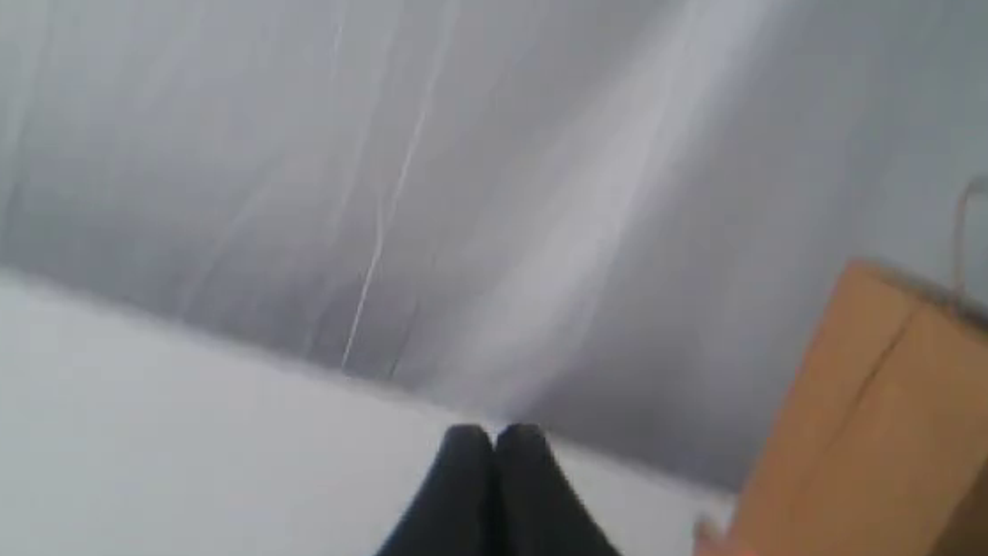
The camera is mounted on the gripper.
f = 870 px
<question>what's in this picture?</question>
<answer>A tilted, blurry view over a white surface with a grey sheet-like backdrop behind it, a brown bag or box with a thin loop handle at the right, and dark gripper fingertips at the bottom.</answer>
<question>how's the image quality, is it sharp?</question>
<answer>No, it's soft and blurry throughout, though the scene is lit well enough to make out the main shapes.</answer>
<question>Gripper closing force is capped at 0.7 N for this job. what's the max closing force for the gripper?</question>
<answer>0.7 N</answer>
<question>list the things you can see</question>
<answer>Dark gripper tips, a white surface, a shiny grey creased backdrop, and a brown bag-like or box-like item with a thin handle.</answer>
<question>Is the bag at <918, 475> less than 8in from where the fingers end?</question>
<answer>no</answer>
